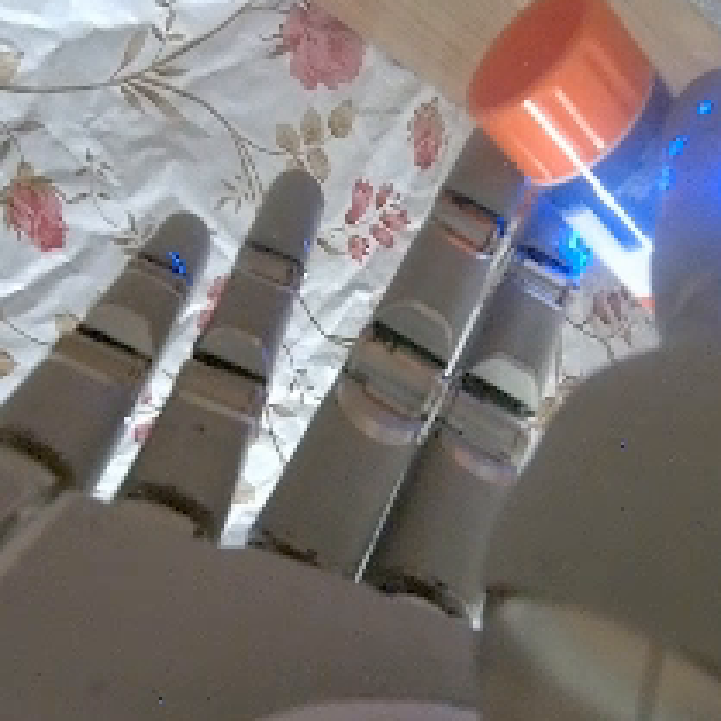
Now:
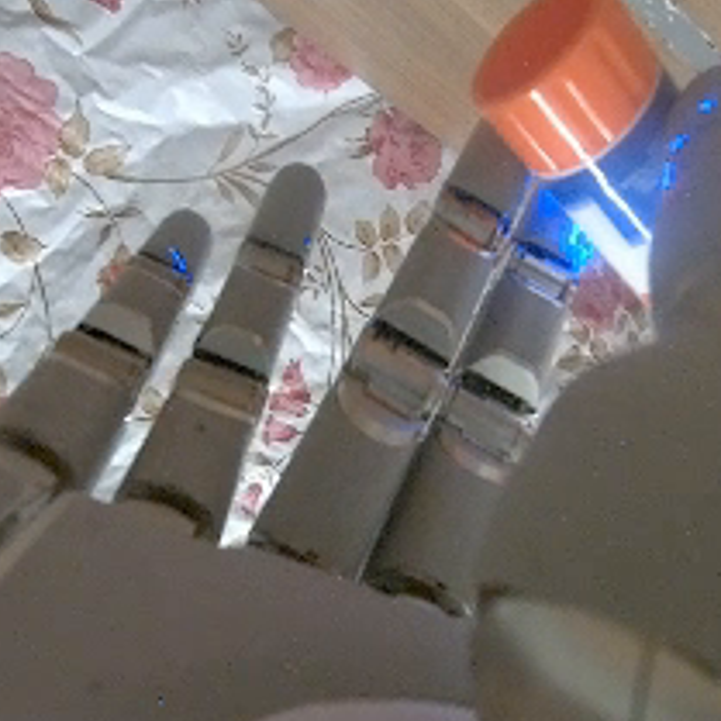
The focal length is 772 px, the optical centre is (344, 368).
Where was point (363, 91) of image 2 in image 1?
out of view
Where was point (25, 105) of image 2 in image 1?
out of view
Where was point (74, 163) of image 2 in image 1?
out of view
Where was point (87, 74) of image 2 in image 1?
out of view
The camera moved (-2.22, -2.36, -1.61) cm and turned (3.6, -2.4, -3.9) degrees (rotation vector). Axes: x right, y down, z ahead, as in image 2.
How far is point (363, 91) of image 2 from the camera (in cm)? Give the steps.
Match in image 1: out of view, so can't triangulate
Depth ≈ 52.3 cm
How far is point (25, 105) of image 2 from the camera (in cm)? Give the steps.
Match in image 1: out of view, so can't triangulate
Depth ≈ 44.0 cm
